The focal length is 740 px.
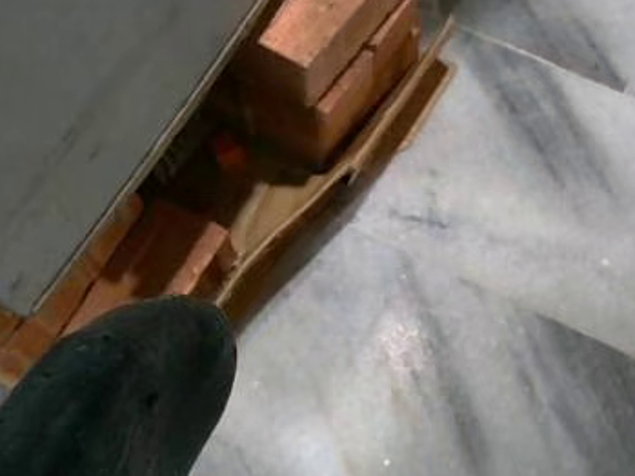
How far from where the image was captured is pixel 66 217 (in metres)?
0.53

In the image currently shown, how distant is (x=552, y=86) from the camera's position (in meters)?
0.86

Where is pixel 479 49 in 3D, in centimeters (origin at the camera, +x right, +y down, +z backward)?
(19.8, -22.9, -89.3)

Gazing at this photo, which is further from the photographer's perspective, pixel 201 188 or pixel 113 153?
pixel 201 188

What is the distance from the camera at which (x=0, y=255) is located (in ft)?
1.61

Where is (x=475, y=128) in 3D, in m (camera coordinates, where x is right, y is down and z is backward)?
(0.185, -0.127, -0.847)

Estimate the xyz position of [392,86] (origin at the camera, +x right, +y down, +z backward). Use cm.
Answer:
(8.5, -17.0, -83.0)

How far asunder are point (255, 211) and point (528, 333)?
316 mm

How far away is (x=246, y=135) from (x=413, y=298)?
10.24 inches

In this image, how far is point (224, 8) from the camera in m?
0.61

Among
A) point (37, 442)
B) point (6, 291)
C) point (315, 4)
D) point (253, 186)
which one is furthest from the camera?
point (253, 186)

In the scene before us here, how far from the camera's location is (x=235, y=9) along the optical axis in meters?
0.63

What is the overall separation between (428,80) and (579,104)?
0.18m

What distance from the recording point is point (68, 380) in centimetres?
7.3

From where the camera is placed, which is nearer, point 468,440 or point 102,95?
point 102,95

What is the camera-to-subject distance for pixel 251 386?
73.2 cm

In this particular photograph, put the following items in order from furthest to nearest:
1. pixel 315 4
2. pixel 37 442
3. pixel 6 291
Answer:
pixel 315 4
pixel 6 291
pixel 37 442

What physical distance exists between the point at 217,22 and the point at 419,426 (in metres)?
0.41

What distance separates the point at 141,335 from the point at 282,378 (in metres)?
0.66

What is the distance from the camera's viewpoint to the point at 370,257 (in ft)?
2.58

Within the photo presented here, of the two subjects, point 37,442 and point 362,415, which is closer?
point 37,442

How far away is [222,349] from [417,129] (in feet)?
2.54

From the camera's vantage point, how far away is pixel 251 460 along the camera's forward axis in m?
0.70
